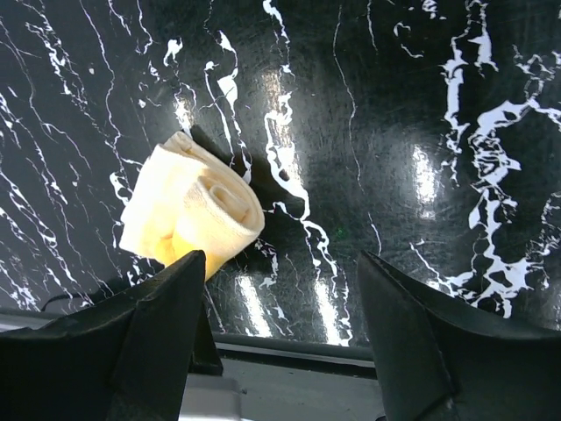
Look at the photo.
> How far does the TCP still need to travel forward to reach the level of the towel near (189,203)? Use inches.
3.3 in
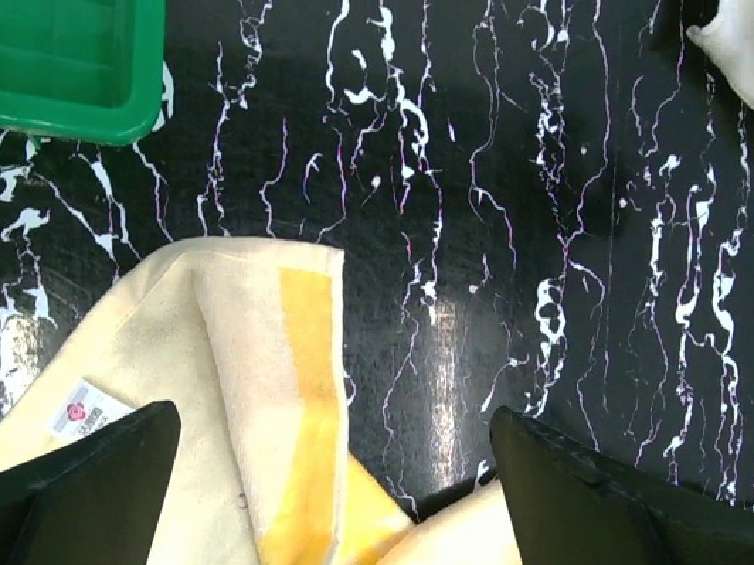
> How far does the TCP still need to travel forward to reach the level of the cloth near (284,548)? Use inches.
1.1 in
